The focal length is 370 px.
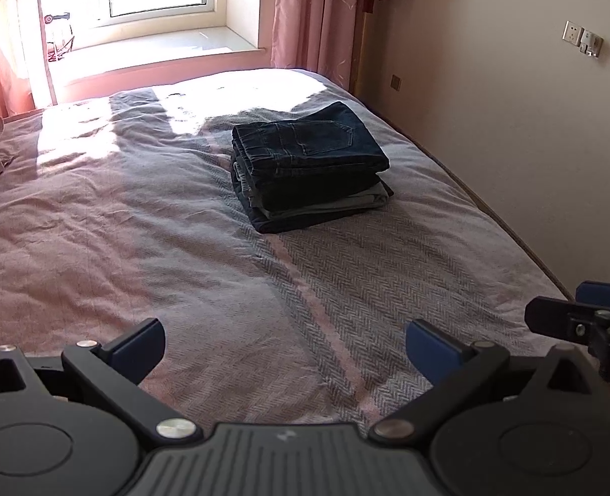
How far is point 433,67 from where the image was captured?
177.9 cm

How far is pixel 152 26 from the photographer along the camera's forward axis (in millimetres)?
2076

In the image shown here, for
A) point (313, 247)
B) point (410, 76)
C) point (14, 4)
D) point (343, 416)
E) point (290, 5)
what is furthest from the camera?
point (410, 76)

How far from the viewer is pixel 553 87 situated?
1.194 meters

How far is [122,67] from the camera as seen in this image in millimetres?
1612

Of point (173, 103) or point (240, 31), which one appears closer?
point (173, 103)

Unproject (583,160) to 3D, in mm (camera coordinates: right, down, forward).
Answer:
(1137, -337, 1175)

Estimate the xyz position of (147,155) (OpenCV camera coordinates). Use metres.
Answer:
(-0.430, -0.253, 0.939)

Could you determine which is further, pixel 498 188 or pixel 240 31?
pixel 240 31

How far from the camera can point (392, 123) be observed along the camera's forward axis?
89.39 inches

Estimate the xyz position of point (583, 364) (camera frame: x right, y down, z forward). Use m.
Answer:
(0.071, 0.030, 0.072)

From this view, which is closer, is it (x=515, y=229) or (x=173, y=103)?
(x=173, y=103)

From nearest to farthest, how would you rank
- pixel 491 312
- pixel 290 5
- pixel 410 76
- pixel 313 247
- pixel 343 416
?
1. pixel 343 416
2. pixel 491 312
3. pixel 313 247
4. pixel 290 5
5. pixel 410 76

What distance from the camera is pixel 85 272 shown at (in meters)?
0.643

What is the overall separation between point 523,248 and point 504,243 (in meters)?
0.996

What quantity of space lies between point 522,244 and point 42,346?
1863 millimetres

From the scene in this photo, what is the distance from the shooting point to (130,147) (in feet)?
3.157

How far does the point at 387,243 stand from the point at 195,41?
6.270 ft

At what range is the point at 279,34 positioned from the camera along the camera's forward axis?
1748 millimetres

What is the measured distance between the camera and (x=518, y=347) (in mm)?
581

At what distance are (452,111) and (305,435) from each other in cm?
202.9

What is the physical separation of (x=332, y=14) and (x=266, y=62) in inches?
18.13

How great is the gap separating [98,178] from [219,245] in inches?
16.60
